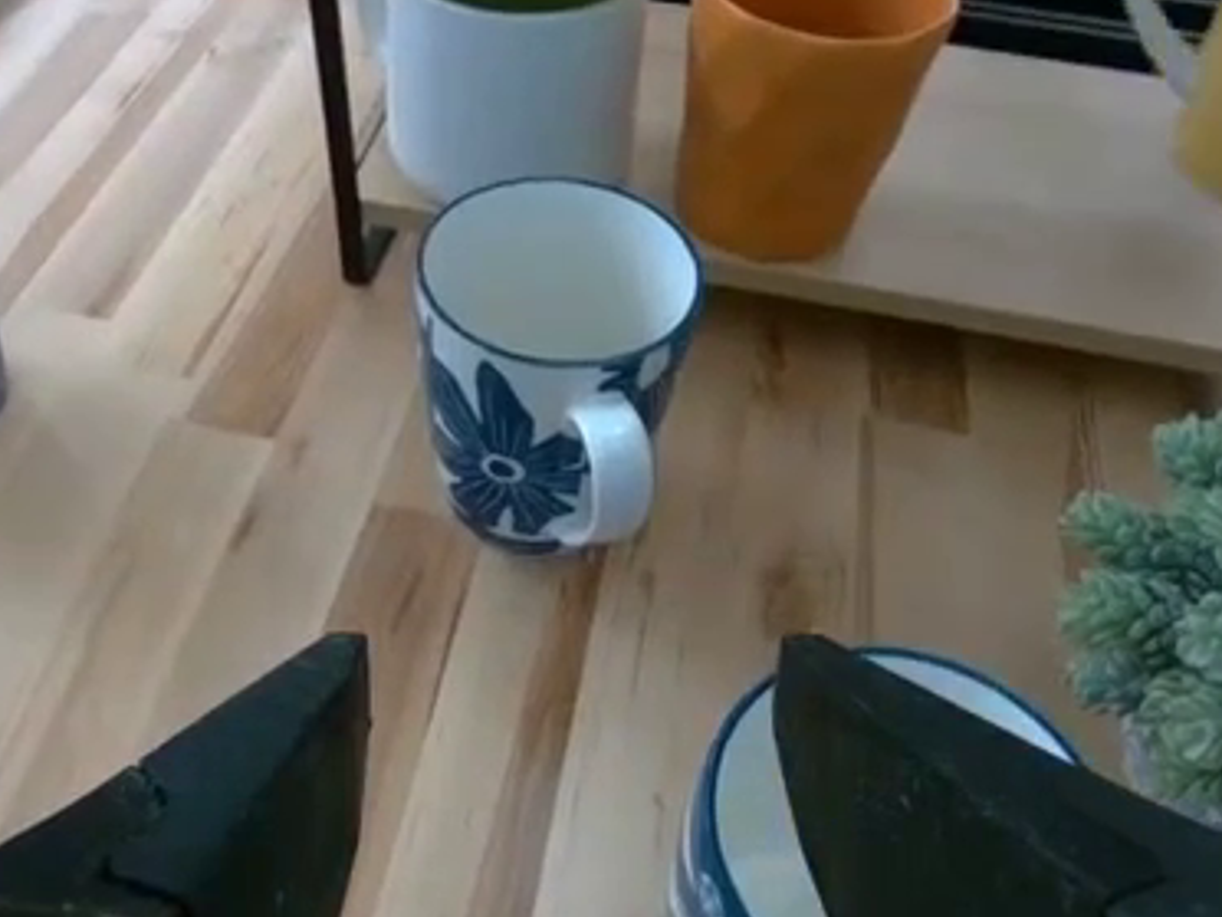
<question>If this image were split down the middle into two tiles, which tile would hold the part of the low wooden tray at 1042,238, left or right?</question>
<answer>right</answer>
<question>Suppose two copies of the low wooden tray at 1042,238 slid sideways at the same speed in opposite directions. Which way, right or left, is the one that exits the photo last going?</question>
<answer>left</answer>
